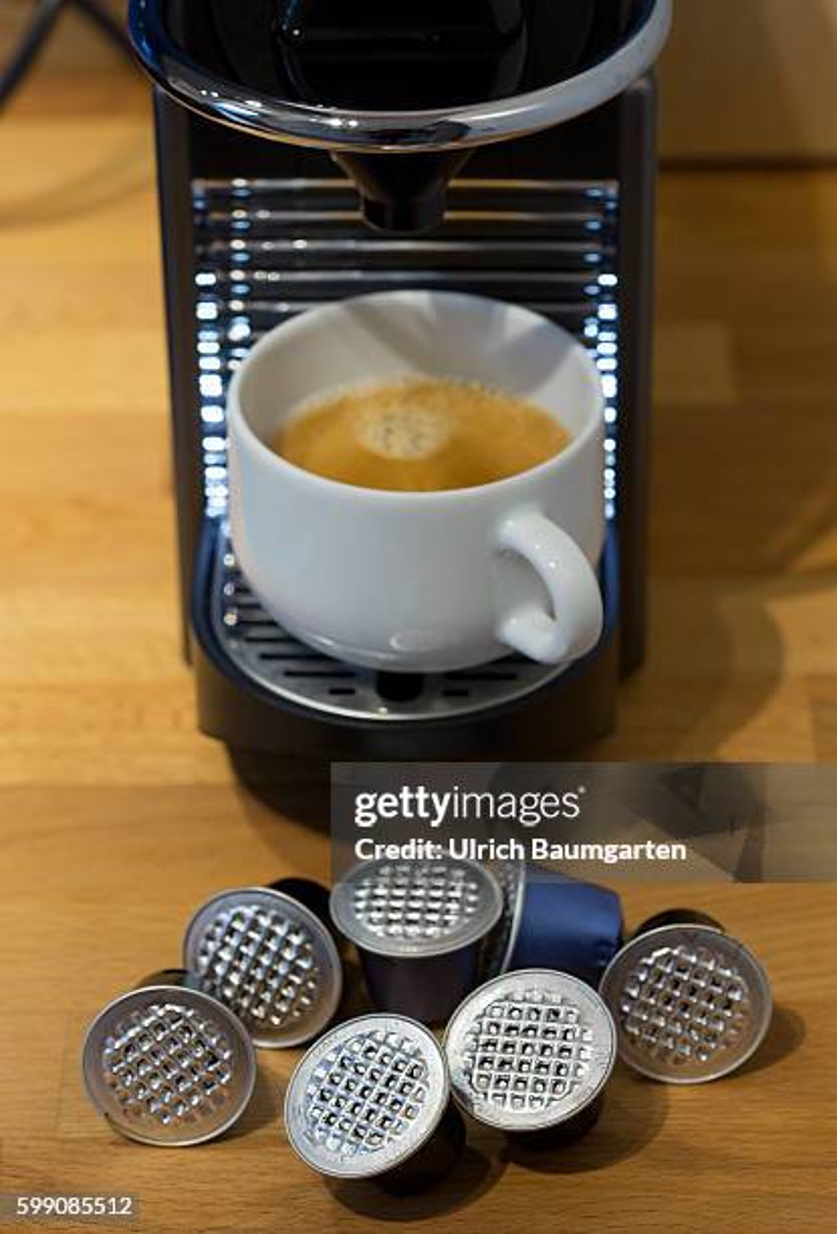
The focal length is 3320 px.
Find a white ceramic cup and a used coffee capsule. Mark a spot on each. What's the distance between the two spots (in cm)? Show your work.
White ceramic cup: pixel (422, 539), depth ≈ 72.2 cm
Used coffee capsule: pixel (686, 999), depth ≈ 72.1 cm
Offset across the image ≈ 11.5 cm
Depth offset = 72.2 − 72.1 = 0.1 cm
Distance = √(offset across the image² + depth offset²) = √(11.5² + 0.1²) = 11.5 cm
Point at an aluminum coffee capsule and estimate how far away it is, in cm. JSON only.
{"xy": [374, 1105], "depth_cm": 69.5}
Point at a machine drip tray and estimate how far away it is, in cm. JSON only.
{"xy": [341, 678], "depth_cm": 76.8}
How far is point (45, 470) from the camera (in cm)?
91.1
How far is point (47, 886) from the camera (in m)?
0.78
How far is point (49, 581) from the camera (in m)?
0.87
